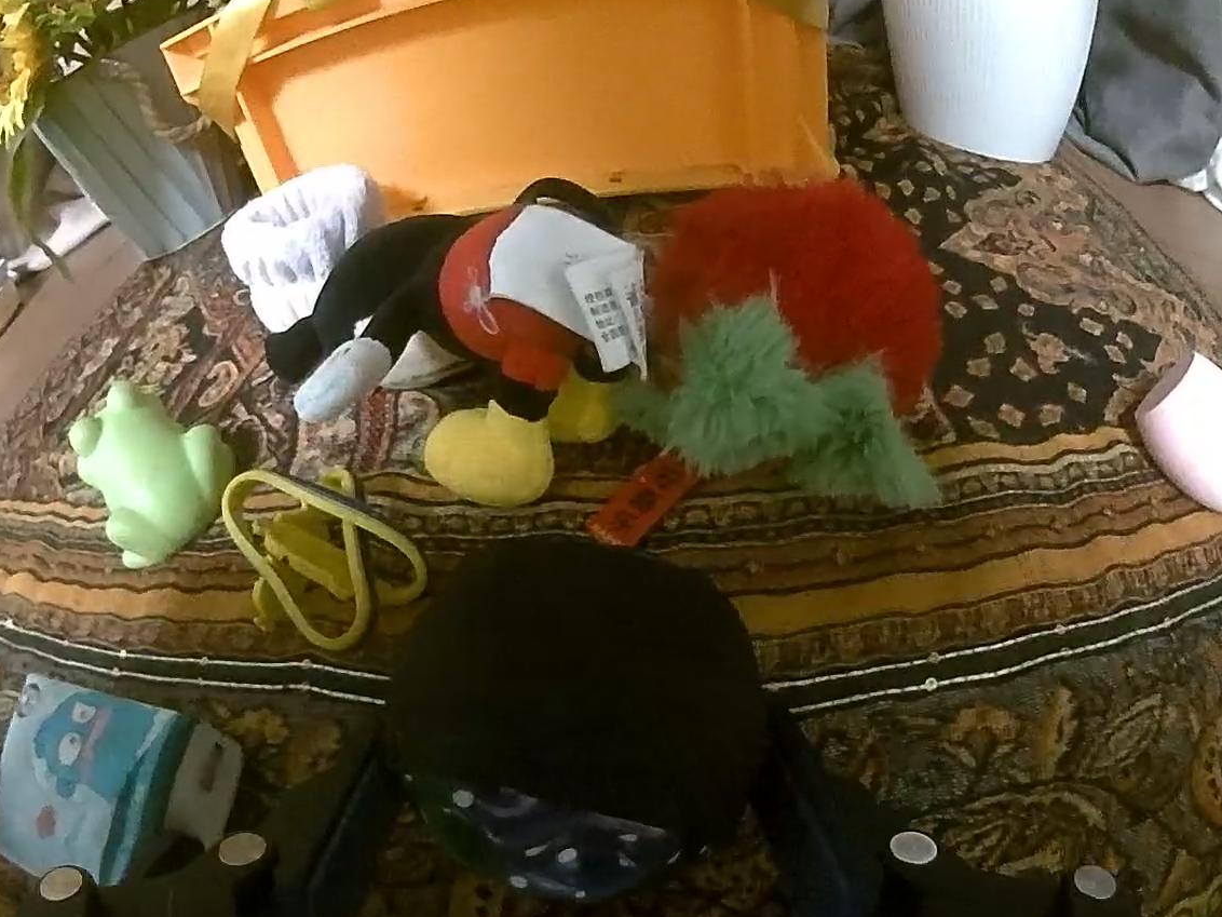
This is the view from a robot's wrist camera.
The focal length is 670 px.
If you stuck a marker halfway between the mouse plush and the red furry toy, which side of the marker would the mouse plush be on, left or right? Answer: left
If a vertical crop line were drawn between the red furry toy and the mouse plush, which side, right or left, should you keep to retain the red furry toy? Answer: right
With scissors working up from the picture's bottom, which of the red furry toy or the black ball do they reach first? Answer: the black ball
